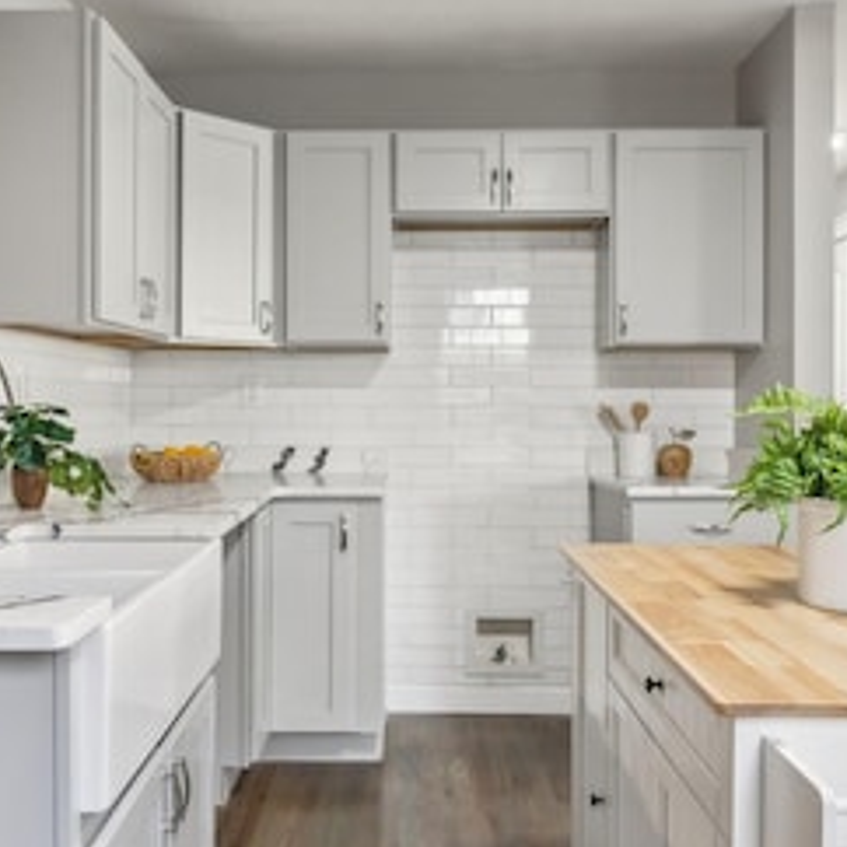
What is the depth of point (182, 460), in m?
3.67
